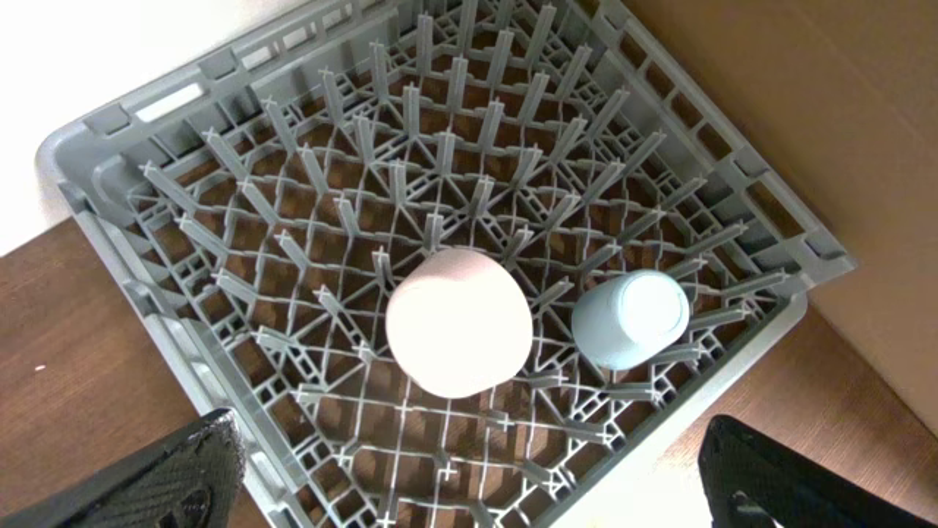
- Compute the lateral displacement of the grey rack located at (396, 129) from the center of the fingertips.
A. left by 0.073m
B. right by 0.073m
- A
- Tell me the along-axis distance from the gripper's tips to the grey rack.
A. 0.894m
B. 0.204m
C. 0.427m
- C
